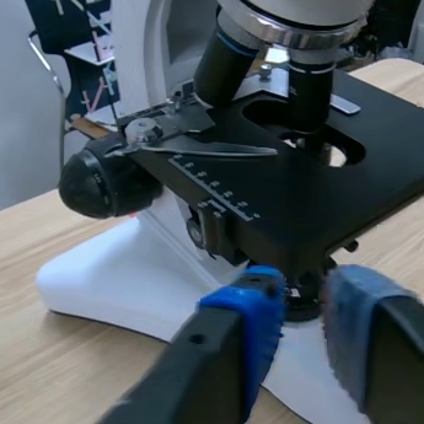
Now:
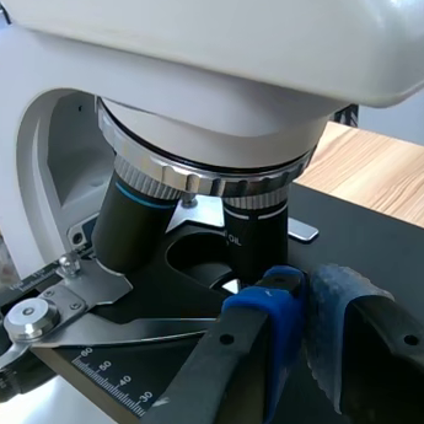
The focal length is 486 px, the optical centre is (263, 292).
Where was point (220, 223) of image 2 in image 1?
[285, 92]
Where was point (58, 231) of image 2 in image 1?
[165, 85]
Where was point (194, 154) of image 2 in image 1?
[273, 8]
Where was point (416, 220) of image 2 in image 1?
out of view
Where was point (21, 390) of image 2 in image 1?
[117, 212]
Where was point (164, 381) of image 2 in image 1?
[228, 178]
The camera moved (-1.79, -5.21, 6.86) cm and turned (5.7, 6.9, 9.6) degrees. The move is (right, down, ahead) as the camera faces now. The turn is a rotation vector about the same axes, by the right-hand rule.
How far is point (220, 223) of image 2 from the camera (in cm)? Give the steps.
Same point in image 1: (285, 92)
Lens distortion: small
Without the rotation = (285, 92) rotated by (-5.7, -6.9, -9.6) degrees = (198, 149)
Disparity in y = 149 - 223 = -74 px
Pixels from centre = 149 - 292 = -143 px
Depth = (focal length * move down - pixels from centre * move ahead) / disparity = (486 * (-5.21) - (-143) * 6.86) / (-74) = (-2532.06 - (-980.98)) / (-74) = -1551.08 / (-74) = 21.0 cm
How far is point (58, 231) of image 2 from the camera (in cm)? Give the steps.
Same point in image 1: (165, 85)
Lens distortion: small
Without the rotation = (165, 85) rotated by (-5.7, -6.9, -9.6) degrees = (77, 157)
Disparity in y = 157 - 231 = -74 px
Pixels from centre = 157 - 292 = -135 px
Depth = (focal length * move down - pixels from centre * move ahead) / disparity = (486 * (-5.21) - (-135) * 6.86) / (-74) = (-2532.06 - (-926.1)) / (-74) = -1605.96 / (-74) = 21.7 cm
